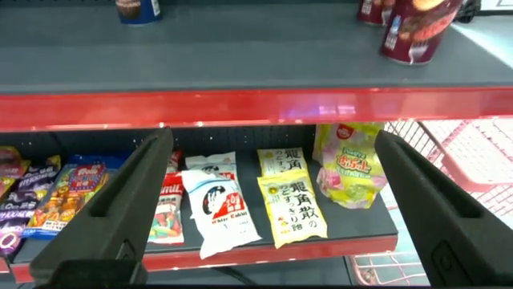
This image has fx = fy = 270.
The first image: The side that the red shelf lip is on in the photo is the left.
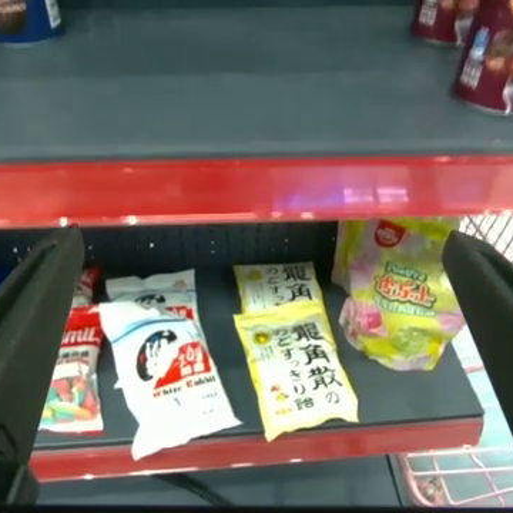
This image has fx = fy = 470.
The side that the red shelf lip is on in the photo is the left.
